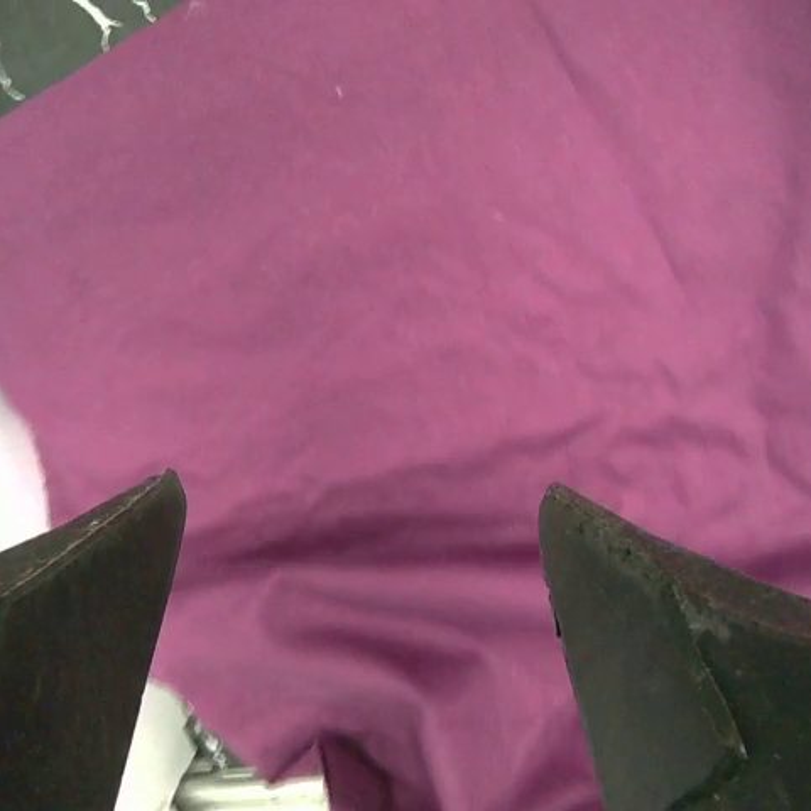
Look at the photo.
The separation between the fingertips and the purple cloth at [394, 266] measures 0.174 m.
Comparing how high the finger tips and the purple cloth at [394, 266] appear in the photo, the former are lower.
